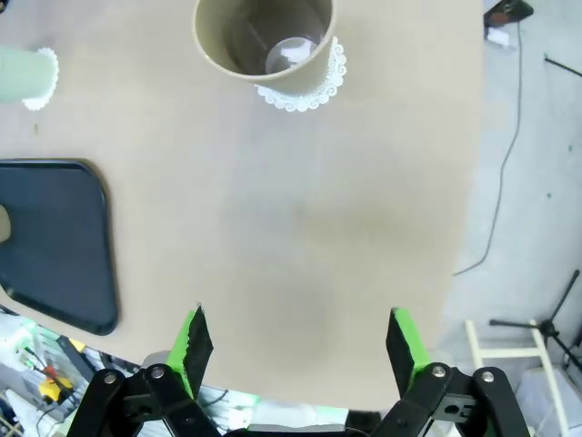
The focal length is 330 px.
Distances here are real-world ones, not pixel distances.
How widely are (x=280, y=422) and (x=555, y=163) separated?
138.0 centimetres

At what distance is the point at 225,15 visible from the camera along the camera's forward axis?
0.188m

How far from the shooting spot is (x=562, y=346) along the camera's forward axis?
1161 mm

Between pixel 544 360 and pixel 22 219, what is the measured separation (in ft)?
6.102

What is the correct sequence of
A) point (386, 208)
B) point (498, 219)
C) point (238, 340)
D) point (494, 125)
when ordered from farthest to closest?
point (498, 219)
point (494, 125)
point (238, 340)
point (386, 208)

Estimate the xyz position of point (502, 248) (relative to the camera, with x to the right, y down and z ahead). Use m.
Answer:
(0.864, 0.087, 1.195)

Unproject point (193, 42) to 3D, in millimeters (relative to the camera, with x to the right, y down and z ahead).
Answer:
(-114, -205, 315)

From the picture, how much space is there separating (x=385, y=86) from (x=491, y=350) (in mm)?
1456

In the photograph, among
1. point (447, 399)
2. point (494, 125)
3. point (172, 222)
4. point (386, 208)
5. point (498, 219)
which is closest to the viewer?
point (447, 399)

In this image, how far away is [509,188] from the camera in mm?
1127

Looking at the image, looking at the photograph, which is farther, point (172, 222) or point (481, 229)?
point (481, 229)

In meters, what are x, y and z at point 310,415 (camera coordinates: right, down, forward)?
(0.028, 0.354, 0.554)

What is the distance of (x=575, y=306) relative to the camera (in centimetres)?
120.2

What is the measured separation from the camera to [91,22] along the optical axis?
319mm

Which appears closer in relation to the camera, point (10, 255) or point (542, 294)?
point (10, 255)

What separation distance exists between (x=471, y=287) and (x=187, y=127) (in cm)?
131.5

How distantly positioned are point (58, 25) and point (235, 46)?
349 millimetres

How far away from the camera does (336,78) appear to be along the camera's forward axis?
30.8 centimetres

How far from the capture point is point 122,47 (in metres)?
0.325

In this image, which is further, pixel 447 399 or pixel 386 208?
pixel 386 208

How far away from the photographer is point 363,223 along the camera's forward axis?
345mm

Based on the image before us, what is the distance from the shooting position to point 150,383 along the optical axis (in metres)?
0.087

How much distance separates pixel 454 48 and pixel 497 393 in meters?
0.327
